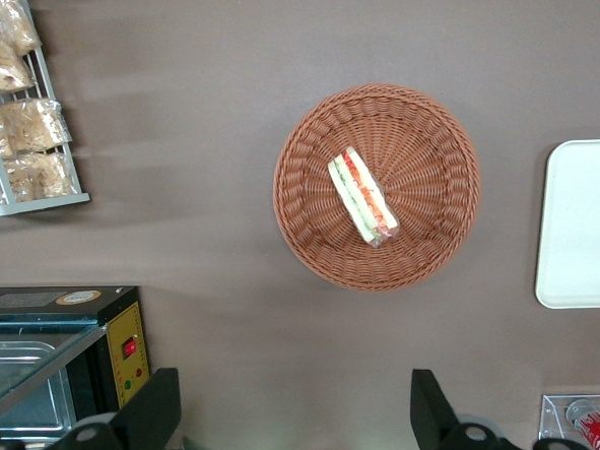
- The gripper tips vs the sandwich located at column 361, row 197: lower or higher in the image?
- lower
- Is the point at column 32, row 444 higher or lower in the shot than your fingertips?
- lower
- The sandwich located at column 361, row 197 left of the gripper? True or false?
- false
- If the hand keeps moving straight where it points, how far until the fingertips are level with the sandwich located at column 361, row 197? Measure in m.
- 0.377 metres
